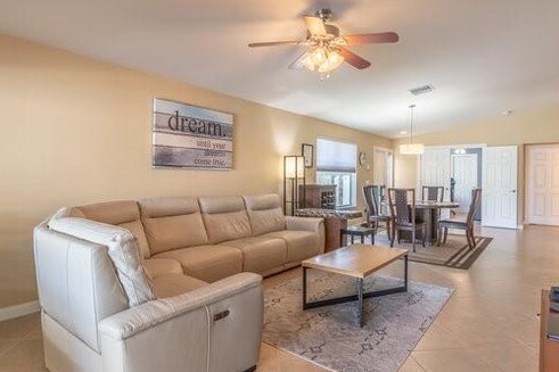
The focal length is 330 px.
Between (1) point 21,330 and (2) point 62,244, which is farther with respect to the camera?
(1) point 21,330

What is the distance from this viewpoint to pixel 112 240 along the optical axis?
5.18 ft

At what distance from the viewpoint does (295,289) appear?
3497mm

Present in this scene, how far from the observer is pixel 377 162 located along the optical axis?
9.00 m

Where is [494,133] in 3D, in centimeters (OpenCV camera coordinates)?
(532, -130, 810)

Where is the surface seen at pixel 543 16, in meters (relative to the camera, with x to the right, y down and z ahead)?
(2.45, -1.57, 3.01)

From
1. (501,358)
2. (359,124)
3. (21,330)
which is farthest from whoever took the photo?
(359,124)

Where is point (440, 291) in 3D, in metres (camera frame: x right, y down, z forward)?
(1.65, 1.08, 3.41)

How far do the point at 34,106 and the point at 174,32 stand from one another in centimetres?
135

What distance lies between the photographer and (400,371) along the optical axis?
81.3 inches

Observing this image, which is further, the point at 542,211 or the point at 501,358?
the point at 542,211

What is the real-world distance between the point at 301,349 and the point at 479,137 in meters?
8.10

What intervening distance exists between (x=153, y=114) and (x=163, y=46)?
856 millimetres

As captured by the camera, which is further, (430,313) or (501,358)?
(430,313)

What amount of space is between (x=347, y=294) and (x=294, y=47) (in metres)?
2.55

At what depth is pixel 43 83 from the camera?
9.66ft

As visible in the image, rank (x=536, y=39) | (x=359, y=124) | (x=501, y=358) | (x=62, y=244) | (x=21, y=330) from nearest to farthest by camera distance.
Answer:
(x=62, y=244)
(x=501, y=358)
(x=21, y=330)
(x=536, y=39)
(x=359, y=124)

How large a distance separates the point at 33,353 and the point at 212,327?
4.83 ft

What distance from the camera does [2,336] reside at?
2.53 meters

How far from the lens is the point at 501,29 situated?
10.5 ft

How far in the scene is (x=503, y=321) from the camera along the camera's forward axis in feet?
8.97

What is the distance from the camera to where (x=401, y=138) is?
31.6 ft

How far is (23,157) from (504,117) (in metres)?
9.27
